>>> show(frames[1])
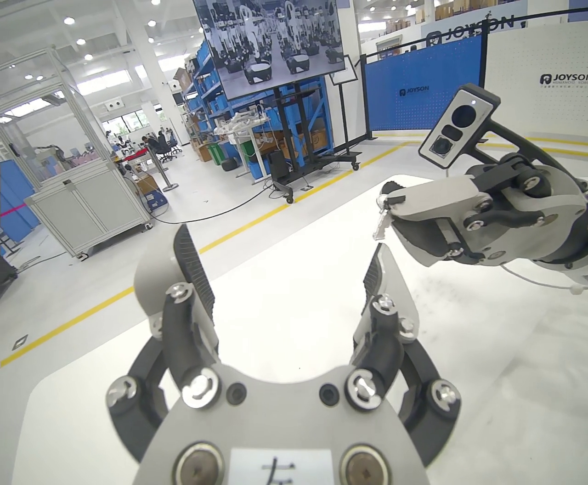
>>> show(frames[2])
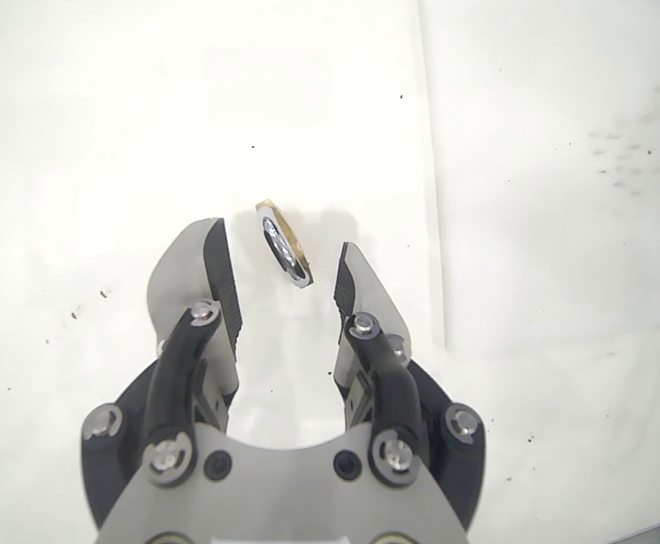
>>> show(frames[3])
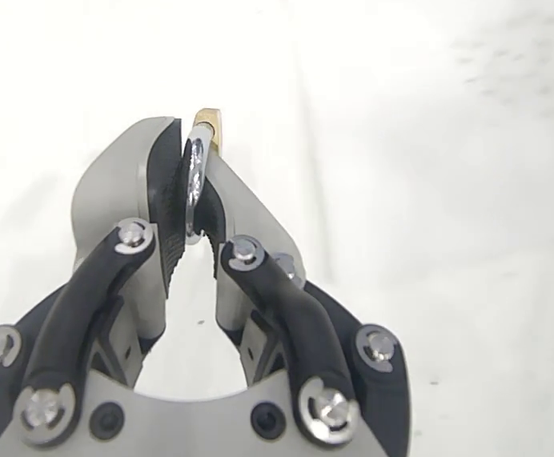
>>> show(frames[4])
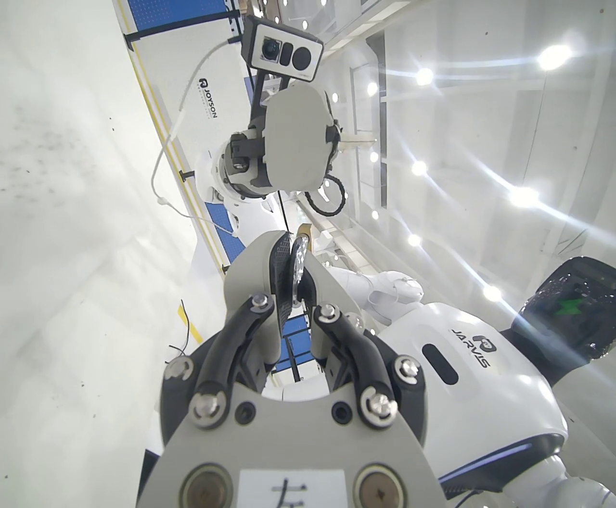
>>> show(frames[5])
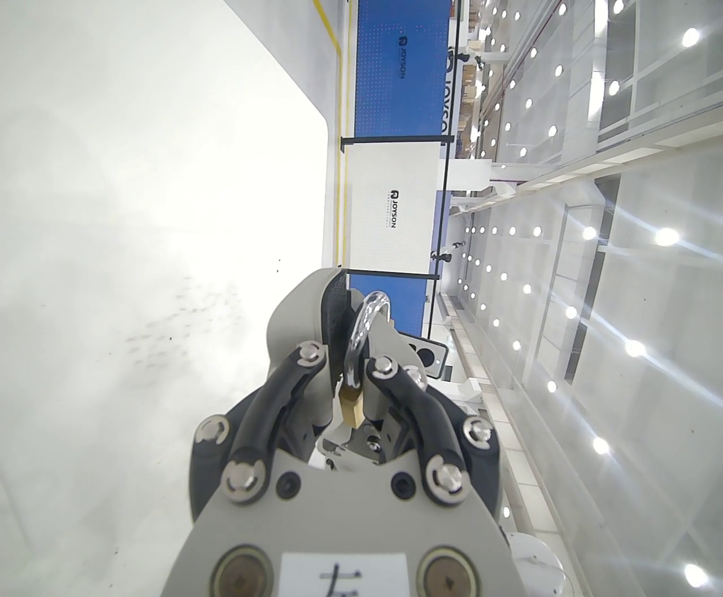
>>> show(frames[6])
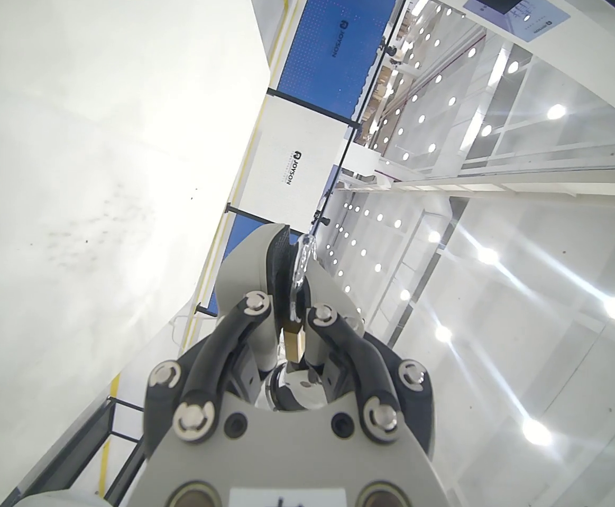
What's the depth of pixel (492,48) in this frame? about 656.6 cm
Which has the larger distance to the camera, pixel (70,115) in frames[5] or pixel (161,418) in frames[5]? pixel (161,418) in frames[5]
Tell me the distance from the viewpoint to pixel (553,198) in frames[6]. about 609.0 cm
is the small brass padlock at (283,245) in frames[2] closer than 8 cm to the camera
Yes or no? no
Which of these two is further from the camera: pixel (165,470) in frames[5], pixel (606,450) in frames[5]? pixel (606,450) in frames[5]
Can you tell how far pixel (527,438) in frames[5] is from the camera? about 746.6 cm
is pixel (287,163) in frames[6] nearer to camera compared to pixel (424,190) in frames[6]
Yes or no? yes
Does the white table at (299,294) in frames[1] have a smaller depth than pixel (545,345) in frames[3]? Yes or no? no
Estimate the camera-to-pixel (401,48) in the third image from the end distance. about 639.1 cm
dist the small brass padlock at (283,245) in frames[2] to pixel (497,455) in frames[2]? about 19.4 cm
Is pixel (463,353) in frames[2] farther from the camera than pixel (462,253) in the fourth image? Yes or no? no
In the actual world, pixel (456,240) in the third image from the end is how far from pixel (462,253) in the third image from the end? about 47.1 cm
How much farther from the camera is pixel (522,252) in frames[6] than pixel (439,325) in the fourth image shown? 620.1 cm
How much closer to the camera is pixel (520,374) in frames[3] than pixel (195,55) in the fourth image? 196.5 cm
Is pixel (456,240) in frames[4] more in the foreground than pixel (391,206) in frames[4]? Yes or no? yes
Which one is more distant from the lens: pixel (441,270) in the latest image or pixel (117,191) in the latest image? pixel (441,270) in the latest image
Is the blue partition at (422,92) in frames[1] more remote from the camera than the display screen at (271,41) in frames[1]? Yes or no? yes
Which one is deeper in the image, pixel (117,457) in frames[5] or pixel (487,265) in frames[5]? pixel (487,265) in frames[5]
